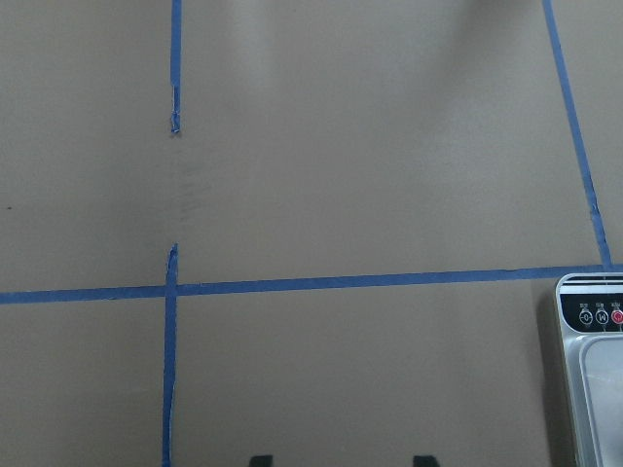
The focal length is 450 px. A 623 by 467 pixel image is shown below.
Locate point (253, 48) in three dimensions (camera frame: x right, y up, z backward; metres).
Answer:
(-0.059, 0.190, -0.458)

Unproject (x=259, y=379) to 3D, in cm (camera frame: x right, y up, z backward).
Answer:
(-4.4, -12.0, -37.9)

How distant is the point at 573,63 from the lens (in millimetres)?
476

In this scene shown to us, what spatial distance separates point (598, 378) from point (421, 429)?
147 millimetres

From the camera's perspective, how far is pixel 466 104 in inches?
17.96

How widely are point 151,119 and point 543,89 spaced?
1.298 ft

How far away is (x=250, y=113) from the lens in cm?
44.0

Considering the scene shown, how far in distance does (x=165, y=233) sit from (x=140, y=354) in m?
0.105

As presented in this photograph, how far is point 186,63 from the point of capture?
44.9 centimetres

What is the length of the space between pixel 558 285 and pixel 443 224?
11.1 cm

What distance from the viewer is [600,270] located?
421 millimetres

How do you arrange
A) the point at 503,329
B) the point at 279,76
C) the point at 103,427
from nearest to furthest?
the point at 103,427, the point at 503,329, the point at 279,76

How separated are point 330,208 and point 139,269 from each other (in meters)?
0.178

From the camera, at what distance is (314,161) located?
0.432 metres

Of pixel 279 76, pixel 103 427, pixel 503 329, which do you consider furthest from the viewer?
pixel 279 76

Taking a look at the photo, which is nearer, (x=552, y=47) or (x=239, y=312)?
(x=239, y=312)

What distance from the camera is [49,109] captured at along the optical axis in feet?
1.404

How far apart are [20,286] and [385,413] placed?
1.077ft

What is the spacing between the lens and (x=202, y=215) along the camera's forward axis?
1.351ft

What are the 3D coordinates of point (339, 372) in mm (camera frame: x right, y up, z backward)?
(23, -116, -385)

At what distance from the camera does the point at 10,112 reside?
1.395ft

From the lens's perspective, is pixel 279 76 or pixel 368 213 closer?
pixel 368 213

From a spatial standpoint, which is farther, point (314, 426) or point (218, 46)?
point (218, 46)
